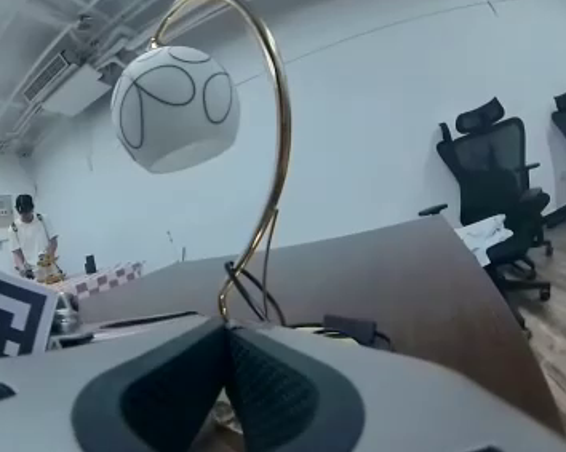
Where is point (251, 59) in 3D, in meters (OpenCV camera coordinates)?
(-0.227, -1.501, 1.879)

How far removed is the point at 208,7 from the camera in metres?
1.469

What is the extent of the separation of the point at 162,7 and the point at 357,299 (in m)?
3.006

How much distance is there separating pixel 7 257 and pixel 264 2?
457.4 cm

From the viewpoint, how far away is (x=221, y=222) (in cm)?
217.6

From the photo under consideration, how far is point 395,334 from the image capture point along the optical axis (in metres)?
0.246

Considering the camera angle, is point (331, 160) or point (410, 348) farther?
point (331, 160)

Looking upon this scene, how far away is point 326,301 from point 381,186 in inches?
68.22

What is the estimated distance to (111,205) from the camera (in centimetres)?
237.9

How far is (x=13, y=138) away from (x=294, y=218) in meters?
4.131

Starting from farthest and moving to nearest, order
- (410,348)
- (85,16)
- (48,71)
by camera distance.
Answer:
(48,71) > (85,16) > (410,348)

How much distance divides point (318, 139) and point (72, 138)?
3188mm

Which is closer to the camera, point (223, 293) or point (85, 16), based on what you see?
point (223, 293)

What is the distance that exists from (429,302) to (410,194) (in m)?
1.822

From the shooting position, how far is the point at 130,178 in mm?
2276

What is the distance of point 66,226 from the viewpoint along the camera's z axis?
259.9cm

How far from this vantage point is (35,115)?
6.206ft

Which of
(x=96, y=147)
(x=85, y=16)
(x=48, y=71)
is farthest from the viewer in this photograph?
(x=96, y=147)

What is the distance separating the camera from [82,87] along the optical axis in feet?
5.624

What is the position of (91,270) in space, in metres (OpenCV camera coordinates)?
(-1.488, 0.399, 1.534)

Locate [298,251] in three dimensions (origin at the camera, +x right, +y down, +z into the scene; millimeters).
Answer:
(46, 77, 740)

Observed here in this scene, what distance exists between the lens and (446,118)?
1711mm

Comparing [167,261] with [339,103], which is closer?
[339,103]
